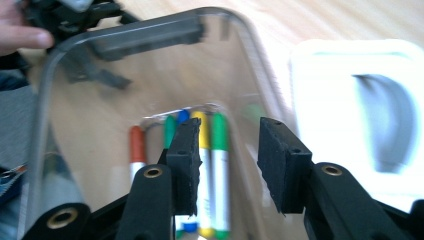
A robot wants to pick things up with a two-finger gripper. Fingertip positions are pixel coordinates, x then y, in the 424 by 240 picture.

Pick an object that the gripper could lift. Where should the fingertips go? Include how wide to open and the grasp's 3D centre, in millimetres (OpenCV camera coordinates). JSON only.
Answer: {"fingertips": [[356, 116], [422, 152]], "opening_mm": 70, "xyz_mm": [192, 15, 236]}

